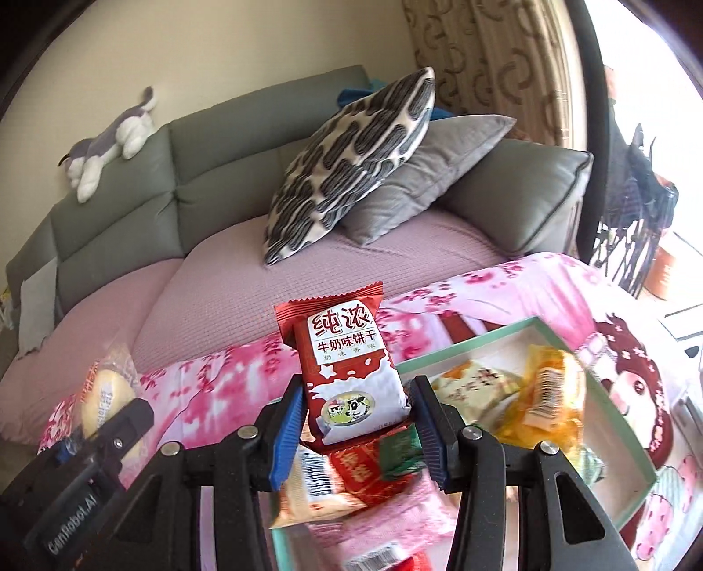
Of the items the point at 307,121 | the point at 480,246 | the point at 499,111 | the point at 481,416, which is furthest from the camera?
the point at 307,121

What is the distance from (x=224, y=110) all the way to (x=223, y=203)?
14.83 inches

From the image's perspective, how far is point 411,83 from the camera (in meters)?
0.276

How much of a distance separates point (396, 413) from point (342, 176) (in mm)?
376

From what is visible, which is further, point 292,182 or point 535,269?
point 292,182

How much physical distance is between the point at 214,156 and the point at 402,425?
38.74 inches

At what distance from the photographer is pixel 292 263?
438mm

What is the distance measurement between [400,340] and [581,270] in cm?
33.9

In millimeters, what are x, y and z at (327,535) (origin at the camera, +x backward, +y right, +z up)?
(-124, -18, -140)

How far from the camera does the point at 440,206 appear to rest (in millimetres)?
523

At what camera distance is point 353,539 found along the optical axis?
0.389 feet

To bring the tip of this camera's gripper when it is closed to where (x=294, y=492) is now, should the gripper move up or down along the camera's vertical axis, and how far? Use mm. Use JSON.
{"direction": "down", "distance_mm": 78}

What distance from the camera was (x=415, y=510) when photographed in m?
0.129

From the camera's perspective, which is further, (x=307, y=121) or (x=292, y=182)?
(x=307, y=121)

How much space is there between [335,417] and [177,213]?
0.964 metres

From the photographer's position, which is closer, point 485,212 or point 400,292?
point 400,292

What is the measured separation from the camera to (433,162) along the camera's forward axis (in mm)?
419

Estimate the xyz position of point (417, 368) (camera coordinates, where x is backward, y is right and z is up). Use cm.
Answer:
(-24.1, 5.6, -5.4)

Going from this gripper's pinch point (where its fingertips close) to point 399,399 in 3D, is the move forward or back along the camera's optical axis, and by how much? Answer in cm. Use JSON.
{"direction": "back", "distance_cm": 3.0}

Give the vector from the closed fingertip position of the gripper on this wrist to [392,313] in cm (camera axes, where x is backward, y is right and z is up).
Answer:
(-19.5, 4.3, 3.2)

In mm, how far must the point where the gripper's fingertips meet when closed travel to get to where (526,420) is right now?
114

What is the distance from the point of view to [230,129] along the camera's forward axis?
69.7 cm

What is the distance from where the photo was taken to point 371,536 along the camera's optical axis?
0.119m

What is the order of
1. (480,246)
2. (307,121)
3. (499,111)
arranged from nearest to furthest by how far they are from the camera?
1. (480,246)
2. (499,111)
3. (307,121)

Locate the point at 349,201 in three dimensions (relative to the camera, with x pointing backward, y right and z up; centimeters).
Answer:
(-41.4, -1.2, 17.6)

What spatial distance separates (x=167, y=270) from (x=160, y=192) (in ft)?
1.046

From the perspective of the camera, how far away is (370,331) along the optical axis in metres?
0.123
